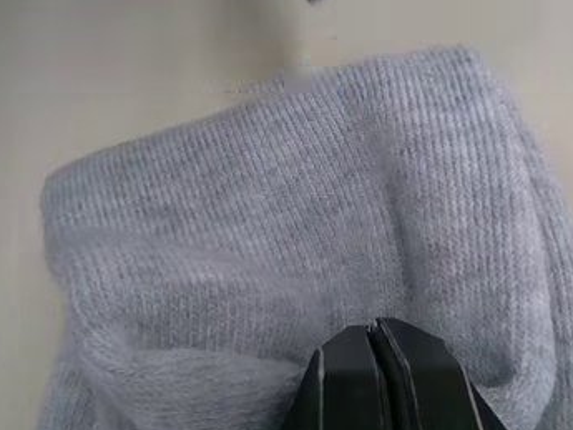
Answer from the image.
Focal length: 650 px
Out of the surface at (311,254) and the surface at (196,97), closest to the camera is the surface at (311,254).
The socks near (306,263) appears at a camera distance of 105 mm.
From the viewpoint of this photo, the surface at (299,296) is 101 mm away.
Going straight from the socks near (306,263) to the surface at (196,97) covers 60 mm.
The surface at (228,117) has a depth from the camera of 120 mm.
The surface at (455,261) appears at a camera distance of 94 mm.
The estimated depth of the surface at (329,198) from the camera is 110 mm.
